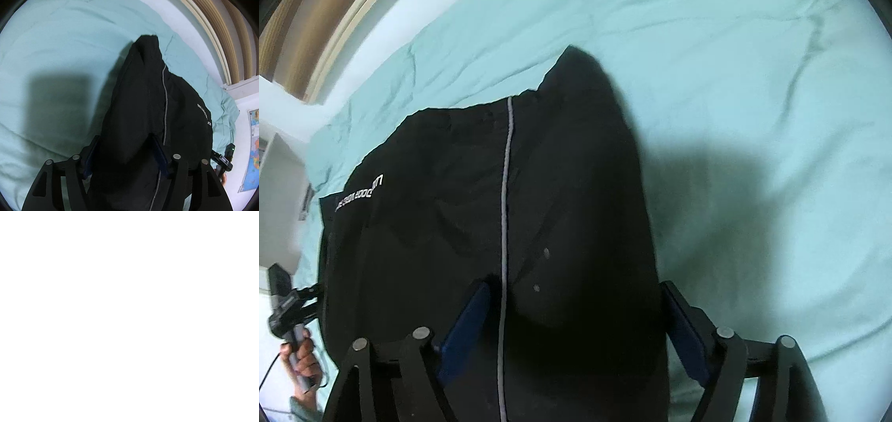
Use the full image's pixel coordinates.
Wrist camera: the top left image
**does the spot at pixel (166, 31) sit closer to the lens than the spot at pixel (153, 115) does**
no

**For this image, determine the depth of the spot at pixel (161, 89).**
0.168 m

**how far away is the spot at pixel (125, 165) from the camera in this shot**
0.090 m

